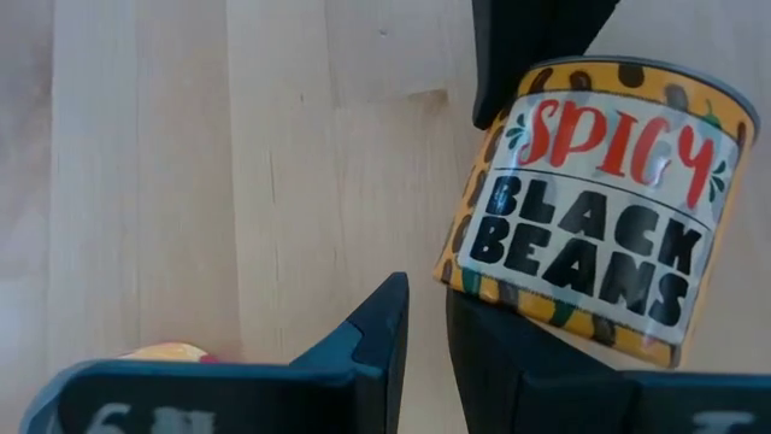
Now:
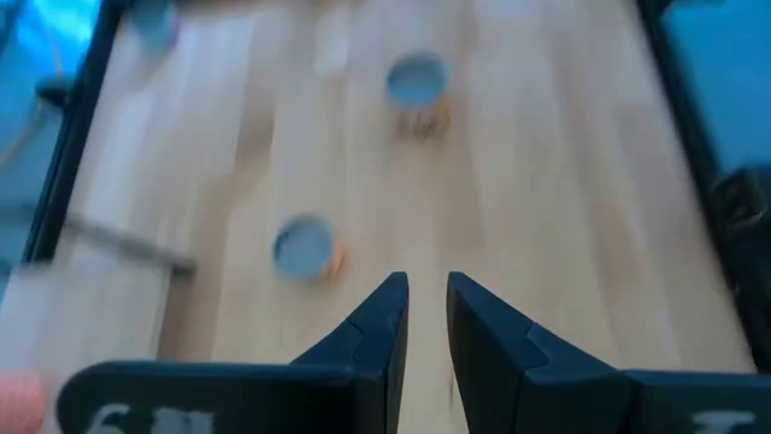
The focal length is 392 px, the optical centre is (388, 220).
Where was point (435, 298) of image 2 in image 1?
out of view
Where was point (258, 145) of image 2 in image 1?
[28, 121]
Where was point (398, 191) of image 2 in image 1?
[376, 251]
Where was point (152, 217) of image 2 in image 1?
out of view
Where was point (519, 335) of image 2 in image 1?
on the gripper
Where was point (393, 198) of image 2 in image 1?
[364, 273]
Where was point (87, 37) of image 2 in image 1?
out of view
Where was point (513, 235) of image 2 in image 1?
hidden
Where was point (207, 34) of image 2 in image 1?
out of view
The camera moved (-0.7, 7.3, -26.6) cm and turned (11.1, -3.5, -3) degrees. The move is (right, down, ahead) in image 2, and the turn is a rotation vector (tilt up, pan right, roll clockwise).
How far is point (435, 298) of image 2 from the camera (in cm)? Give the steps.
Match in image 1: out of view, so can't triangulate
Estimated depth ≈ 36.8 cm
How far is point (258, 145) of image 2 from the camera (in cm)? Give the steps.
Match in image 1: (28, 121)
Lens distortion: small
With the camera's turn undone = (28, 121) rotated by (-11.1, 3.5, 3) degrees = (83, 185)
Disparity in x = 83 − 258 = -175 px
Pixels from centre = 83 − 388 = -305 px
Depth = (focal length × move right − pixels from centre × move ahead) / disparity = (392 × (-0.7) − (-305) × (-26.6)) / (-175) = (-274.4 − 8113) / (-175) = -8387.4 / (-175) = 47.9 cm
